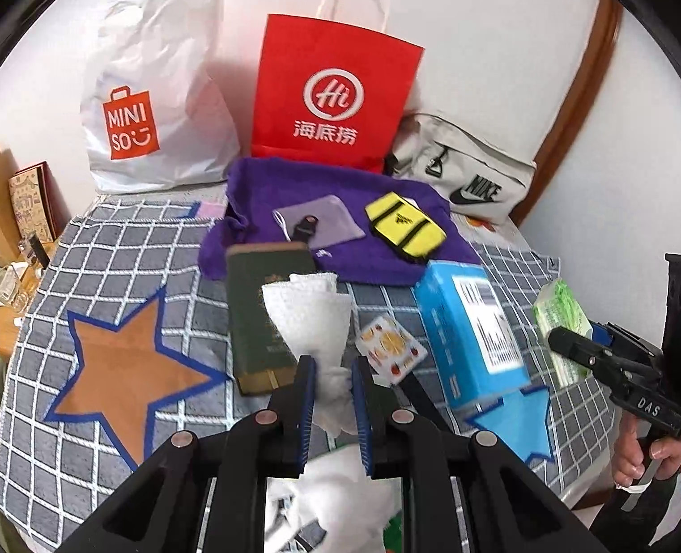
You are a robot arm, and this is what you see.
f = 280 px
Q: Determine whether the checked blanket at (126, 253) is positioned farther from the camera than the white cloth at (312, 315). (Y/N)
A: Y
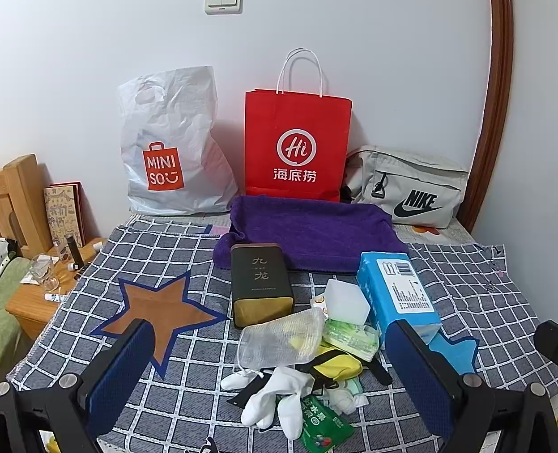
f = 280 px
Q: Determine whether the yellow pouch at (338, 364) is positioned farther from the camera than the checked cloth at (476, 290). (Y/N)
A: N
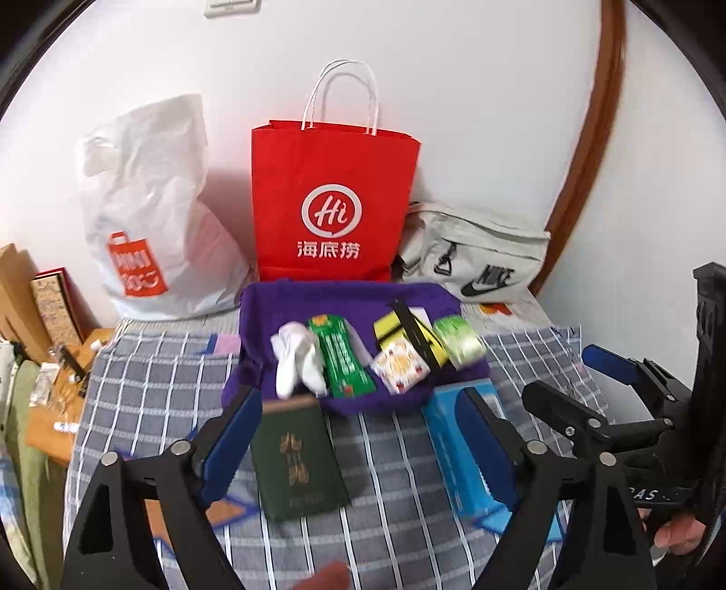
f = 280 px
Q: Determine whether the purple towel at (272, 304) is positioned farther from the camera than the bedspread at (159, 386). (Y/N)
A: Y
